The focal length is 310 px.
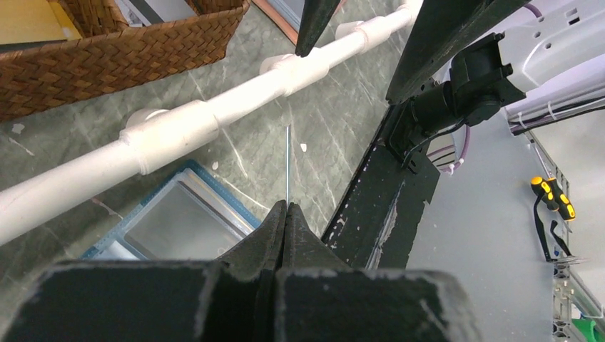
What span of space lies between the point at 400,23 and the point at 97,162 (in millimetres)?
417

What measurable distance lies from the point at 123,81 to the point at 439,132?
41.3 centimetres

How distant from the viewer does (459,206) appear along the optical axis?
0.489 meters

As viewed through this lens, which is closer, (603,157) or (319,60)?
(319,60)

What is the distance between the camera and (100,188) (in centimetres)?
19.1

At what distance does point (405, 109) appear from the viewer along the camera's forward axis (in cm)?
45.9

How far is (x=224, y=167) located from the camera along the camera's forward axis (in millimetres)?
293

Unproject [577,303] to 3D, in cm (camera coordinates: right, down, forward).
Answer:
(57.4, 27.1, 63.4)

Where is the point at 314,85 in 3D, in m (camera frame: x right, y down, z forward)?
(0.017, -0.110, 0.387)

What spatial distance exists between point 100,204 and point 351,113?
11.86 inches

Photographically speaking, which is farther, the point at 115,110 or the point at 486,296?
the point at 486,296

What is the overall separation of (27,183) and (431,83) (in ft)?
1.763

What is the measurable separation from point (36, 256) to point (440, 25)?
28.8cm

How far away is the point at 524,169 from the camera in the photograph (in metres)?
0.669

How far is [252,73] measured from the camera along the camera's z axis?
13.37 inches

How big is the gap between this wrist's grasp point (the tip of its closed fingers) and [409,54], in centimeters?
11.4

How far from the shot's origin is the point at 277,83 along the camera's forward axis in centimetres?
28.3

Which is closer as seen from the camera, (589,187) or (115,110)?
(115,110)

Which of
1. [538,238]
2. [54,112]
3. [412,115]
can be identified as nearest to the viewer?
[54,112]

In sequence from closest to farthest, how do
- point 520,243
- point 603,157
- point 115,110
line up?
point 115,110
point 520,243
point 603,157

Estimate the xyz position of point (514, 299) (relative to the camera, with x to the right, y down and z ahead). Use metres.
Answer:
(0.360, 0.214, 0.514)

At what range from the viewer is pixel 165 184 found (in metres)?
0.254

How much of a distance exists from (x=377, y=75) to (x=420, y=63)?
31.6 cm

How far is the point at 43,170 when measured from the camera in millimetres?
218

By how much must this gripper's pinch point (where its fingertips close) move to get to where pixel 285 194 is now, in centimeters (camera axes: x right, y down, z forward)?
(-1.1, 0.5, 17.3)

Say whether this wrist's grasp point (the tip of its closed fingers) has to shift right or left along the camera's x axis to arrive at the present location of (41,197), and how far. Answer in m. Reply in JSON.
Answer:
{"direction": "left", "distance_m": 0.138}

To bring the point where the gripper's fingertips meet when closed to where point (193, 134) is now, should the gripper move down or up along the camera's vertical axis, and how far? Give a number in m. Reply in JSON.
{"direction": "up", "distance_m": 0.045}
